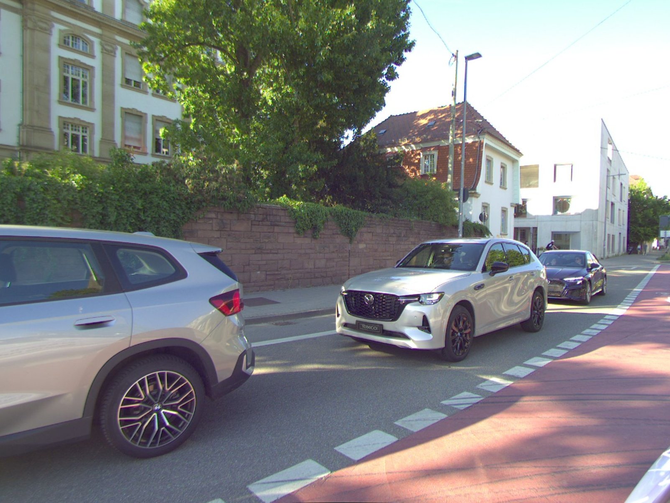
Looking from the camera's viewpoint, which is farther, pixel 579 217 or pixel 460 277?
pixel 579 217

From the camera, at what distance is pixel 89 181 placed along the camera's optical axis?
8904 mm

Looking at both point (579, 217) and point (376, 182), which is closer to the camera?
point (376, 182)

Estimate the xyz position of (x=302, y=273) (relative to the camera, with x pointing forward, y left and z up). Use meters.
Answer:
(12.87, 0.98, -0.64)

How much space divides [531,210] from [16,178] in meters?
46.1

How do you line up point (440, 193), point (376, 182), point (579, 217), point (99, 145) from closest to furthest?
point (376, 182) → point (440, 193) → point (99, 145) → point (579, 217)

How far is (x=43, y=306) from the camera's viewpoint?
2.68 meters

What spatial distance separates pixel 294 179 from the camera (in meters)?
15.2

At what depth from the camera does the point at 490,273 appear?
624 cm

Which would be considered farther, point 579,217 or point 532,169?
point 532,169

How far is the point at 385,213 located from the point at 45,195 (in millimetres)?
10982

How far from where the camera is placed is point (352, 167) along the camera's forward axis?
56.0ft

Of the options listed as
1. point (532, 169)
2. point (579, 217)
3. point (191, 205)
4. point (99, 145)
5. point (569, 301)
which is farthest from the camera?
point (532, 169)

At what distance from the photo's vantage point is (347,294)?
5998 millimetres

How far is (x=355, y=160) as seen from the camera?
19662 mm

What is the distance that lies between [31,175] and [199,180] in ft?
11.2

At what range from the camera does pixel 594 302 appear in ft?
36.0

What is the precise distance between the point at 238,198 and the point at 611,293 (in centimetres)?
1146

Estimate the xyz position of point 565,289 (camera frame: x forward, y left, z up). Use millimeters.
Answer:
(10696, -5996, -952)

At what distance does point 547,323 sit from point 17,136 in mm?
30173

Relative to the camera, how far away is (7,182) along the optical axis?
319 inches

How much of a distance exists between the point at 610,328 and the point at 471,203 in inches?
735

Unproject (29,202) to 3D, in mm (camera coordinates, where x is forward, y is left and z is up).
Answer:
(8272, 6001, 921)
